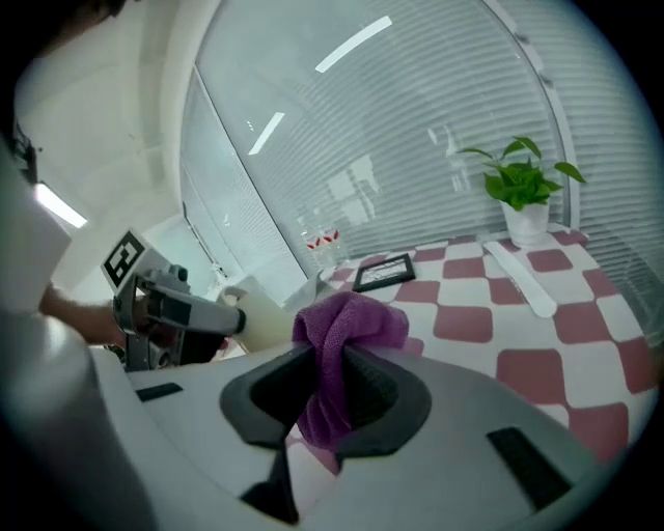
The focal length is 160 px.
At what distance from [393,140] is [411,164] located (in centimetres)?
8.1

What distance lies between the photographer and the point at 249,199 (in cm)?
82.7

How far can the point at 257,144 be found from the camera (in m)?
0.587

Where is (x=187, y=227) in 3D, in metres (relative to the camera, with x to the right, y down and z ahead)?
(-2.742, -0.659, 2.367)

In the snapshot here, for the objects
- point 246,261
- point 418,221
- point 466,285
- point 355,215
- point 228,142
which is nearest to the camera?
point 466,285

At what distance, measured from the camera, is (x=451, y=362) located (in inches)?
5.58

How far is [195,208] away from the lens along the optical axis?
5.498ft

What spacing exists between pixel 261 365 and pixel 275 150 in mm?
745

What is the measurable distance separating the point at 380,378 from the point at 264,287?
157.4 cm

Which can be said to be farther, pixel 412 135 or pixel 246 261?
pixel 246 261

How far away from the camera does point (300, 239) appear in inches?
30.59

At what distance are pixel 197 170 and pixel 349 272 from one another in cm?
167.3

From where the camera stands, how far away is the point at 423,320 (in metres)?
0.218

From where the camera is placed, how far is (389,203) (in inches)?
17.81

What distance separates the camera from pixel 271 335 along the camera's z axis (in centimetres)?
13.2

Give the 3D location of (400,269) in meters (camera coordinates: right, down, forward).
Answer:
(0.174, 0.018, 0.362)

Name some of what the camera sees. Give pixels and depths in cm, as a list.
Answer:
- purple cloth (348, 333): 9.7 cm

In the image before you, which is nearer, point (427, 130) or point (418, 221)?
point (427, 130)
